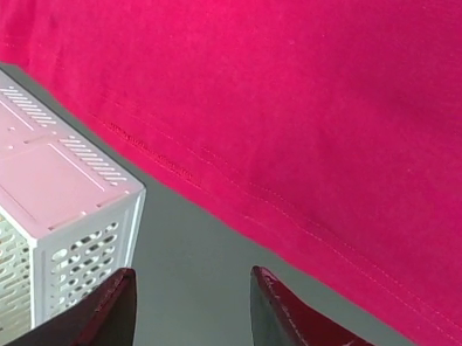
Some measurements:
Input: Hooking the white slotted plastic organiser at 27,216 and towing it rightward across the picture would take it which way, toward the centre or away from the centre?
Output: toward the centre
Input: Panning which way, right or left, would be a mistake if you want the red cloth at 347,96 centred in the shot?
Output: left
